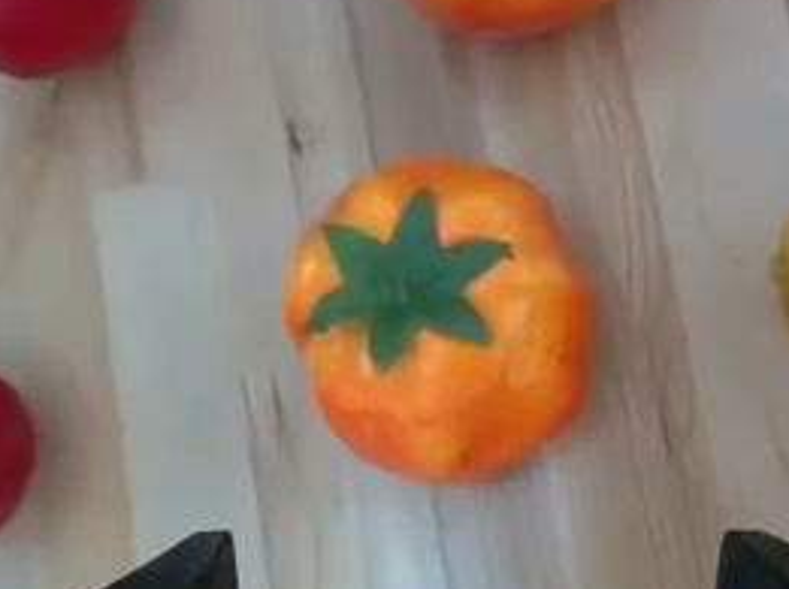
[request] How wide is the orange tomato near x=433, y=291, for grasping purposes? Reply in plain English.
[reply] Just about 0.067 m.
[request] Along the viewing direction, how far away is the orange tomato near x=433, y=291? Reply in plain English.
[reply] Roughly 0.226 m from the viewpoint.
